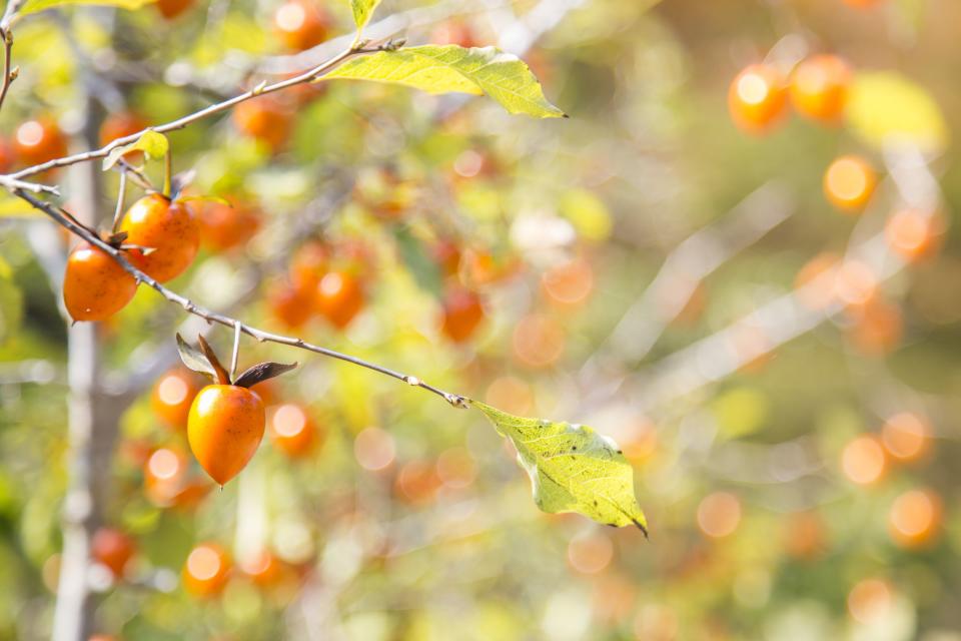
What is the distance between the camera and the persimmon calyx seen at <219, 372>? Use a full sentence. Along the camera's viewing axis, the persimmon calyx seen at <219, 372> is 35.7 centimetres out.
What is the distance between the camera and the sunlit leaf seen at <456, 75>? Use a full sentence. Along the camera's viewing axis, the sunlit leaf seen at <456, 75> is 36.3 centimetres out.
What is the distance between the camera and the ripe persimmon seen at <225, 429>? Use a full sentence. Along the camera's viewing axis, the ripe persimmon seen at <225, 429> is 34.7 centimetres out.
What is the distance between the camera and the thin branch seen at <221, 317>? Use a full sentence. Along the camera's viewing axis, the thin branch seen at <221, 317> is 33.6 centimetres out.
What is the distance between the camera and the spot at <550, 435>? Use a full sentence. Along the camera's viewing axis, the spot at <550, 435> is 35.1 centimetres out.
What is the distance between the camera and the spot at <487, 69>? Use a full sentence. Along the camera's viewing axis, the spot at <487, 69> is 35.7 centimetres out.
